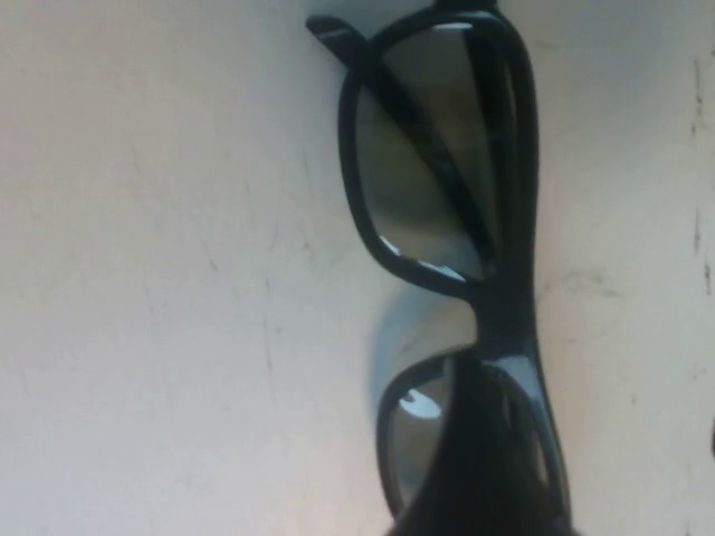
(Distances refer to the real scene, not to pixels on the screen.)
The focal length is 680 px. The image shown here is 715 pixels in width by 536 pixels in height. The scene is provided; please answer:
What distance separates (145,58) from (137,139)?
0.020 meters

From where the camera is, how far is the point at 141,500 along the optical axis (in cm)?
19.7

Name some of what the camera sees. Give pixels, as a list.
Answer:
- glasses [441, 212]

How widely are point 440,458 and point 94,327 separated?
5.20 inches

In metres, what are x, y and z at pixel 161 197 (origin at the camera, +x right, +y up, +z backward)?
(-0.052, 0.023, -0.182)

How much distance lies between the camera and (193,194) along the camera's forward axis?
0.183m

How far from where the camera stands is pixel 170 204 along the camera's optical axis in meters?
0.183

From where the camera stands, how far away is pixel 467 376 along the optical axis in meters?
0.108

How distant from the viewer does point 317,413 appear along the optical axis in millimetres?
195

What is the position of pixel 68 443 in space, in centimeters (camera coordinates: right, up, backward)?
(-8.1, -4.6, -19.3)

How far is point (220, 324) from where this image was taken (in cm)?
18.9

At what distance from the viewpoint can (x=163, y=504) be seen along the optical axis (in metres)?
0.198

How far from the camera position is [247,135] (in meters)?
0.178

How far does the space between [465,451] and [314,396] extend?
112 mm

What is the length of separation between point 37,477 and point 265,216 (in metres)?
0.099
